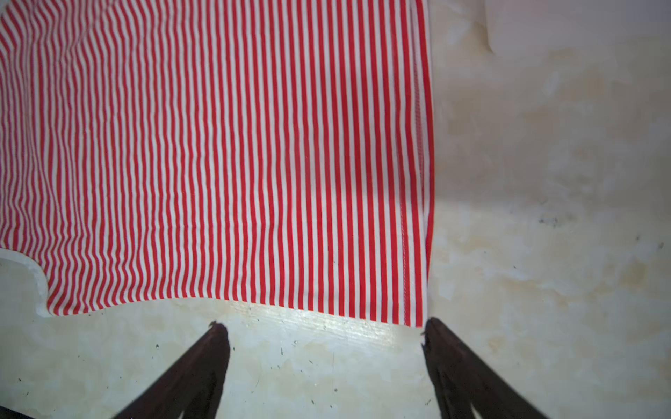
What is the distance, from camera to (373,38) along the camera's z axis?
0.707ft

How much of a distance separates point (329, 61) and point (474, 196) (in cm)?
17.4

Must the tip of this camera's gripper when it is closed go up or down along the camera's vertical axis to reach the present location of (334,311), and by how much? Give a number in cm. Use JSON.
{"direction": "down", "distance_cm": 4.3}

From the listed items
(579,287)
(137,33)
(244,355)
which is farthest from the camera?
(137,33)

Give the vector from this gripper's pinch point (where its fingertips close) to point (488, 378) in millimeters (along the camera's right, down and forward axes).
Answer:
(45, -4, -28)

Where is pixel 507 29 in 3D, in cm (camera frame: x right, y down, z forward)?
(15.1, -13.6, 19.7)

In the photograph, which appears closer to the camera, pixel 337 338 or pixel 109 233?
pixel 337 338

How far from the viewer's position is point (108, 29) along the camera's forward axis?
0.265 metres

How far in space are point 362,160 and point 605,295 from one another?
0.711 ft

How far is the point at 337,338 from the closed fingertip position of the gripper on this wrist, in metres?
0.142

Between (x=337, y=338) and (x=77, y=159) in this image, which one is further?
(x=77, y=159)

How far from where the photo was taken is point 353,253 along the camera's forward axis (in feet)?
0.712

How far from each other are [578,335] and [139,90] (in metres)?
0.466

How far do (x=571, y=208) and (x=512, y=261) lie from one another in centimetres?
6.0

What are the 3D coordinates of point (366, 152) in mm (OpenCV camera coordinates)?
(35, -43, 215)

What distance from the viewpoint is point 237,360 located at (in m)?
0.236

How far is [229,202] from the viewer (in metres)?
0.236

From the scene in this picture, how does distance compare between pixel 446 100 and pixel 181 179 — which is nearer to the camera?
pixel 446 100

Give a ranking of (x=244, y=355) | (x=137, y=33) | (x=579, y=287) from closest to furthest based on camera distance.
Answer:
(x=579, y=287), (x=244, y=355), (x=137, y=33)

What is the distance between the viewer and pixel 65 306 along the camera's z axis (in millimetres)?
270

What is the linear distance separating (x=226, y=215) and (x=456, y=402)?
0.219 meters

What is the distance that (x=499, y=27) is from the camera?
19.8 cm

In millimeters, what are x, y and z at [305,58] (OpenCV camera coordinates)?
(-21, -130, 226)

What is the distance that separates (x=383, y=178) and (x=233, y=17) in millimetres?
216

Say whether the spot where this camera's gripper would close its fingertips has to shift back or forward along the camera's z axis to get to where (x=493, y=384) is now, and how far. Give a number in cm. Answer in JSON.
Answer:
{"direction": "back", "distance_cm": 3.0}

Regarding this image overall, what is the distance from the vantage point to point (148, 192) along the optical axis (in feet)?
0.825

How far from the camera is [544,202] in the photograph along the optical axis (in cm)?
19.2
